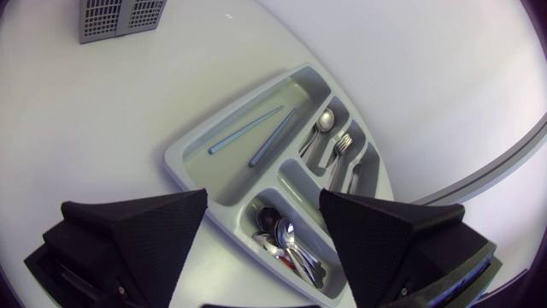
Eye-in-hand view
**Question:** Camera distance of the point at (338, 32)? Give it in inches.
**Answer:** About 21.5 in

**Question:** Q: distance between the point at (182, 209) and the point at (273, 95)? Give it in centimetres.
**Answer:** About 30.0 cm

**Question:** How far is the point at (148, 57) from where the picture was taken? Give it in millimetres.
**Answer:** About 224 mm

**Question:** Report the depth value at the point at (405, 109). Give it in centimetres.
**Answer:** About 55.2 cm

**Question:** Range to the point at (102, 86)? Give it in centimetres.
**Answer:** About 16.6 cm

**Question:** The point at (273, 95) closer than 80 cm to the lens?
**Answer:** Yes

